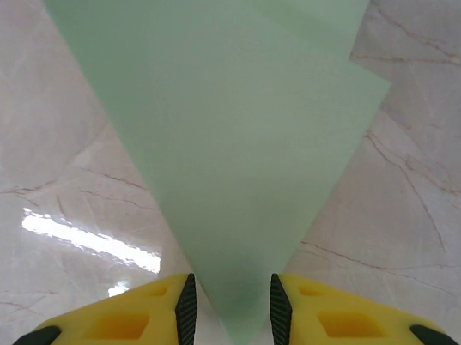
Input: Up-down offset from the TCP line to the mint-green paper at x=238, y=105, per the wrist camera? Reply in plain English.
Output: Approximately 4.1 cm up.
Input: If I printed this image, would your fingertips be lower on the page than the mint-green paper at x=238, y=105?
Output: Yes.
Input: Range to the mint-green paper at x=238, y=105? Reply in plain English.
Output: 10.9 cm from the camera.
